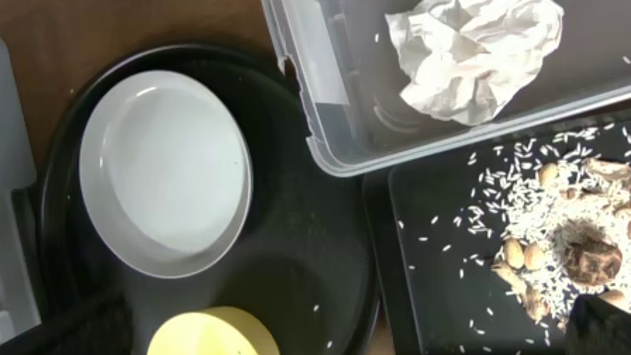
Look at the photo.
Relative to the end effector, the plate located at (164, 161) falls on the left.
From the fingertips, the distance to the round tray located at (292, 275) comes to 31.2 cm.
